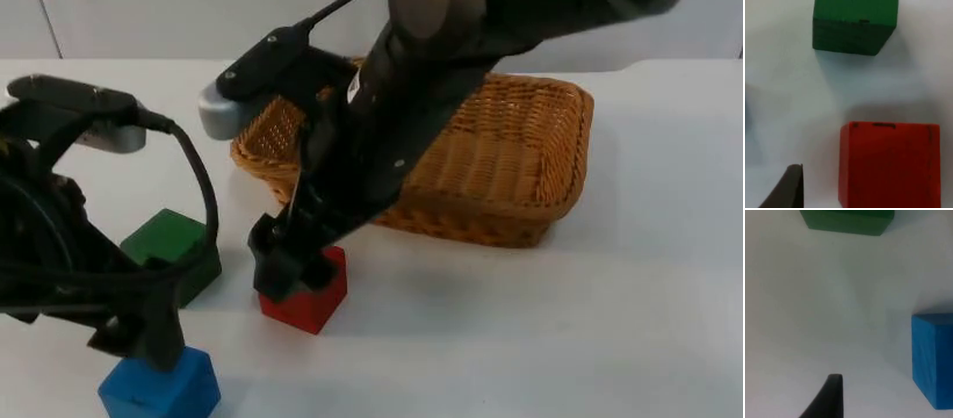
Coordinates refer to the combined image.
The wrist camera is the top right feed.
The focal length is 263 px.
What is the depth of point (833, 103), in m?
0.190
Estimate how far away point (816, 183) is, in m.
0.182
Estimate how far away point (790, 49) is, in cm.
19.6
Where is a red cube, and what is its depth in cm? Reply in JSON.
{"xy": [889, 164], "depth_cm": 13.6}
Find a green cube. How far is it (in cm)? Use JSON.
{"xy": [854, 24], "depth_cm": 15.3}
